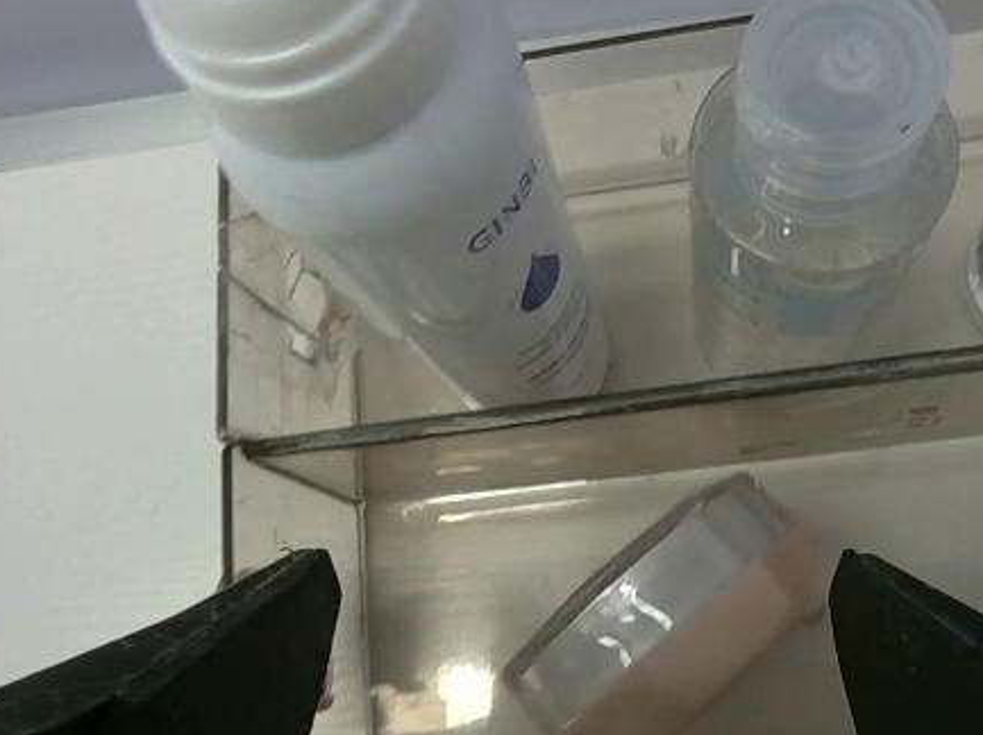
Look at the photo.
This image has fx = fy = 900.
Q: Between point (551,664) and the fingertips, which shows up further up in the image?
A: the fingertips
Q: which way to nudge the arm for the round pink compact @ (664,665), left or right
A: right
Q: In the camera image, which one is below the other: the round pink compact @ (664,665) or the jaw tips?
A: the round pink compact @ (664,665)
